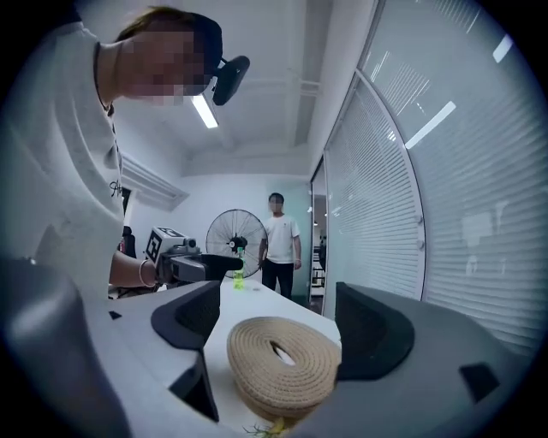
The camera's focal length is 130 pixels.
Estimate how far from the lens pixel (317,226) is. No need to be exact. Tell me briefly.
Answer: Pixel (317,226) lies at roughly 90 in from the camera.
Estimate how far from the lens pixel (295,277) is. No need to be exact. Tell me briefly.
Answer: Pixel (295,277) lies at roughly 86 in from the camera.
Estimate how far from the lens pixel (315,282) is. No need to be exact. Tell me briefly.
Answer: Pixel (315,282) lies at roughly 89 in from the camera.
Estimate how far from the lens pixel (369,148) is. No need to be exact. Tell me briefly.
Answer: Pixel (369,148) lies at roughly 27 in from the camera.
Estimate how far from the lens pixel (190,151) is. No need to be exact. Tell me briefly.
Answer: Pixel (190,151) lies at roughly 111 in from the camera.
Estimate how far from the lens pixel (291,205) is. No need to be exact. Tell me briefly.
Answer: Pixel (291,205) lies at roughly 94 in from the camera.
